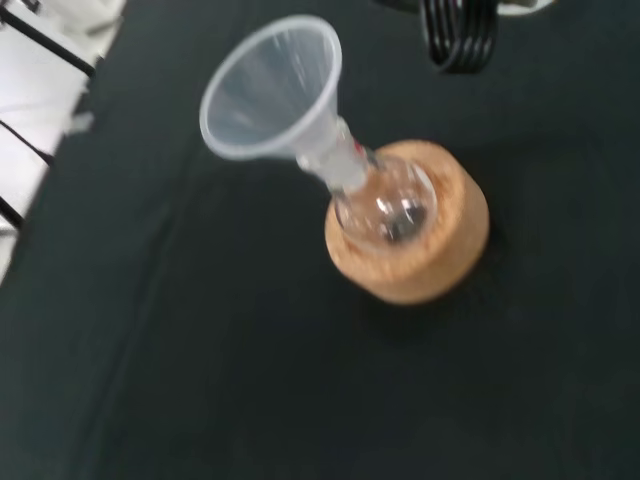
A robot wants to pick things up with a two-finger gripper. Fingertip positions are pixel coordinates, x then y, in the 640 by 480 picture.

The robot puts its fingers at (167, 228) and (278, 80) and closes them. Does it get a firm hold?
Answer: No

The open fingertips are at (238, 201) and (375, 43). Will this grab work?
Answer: Yes

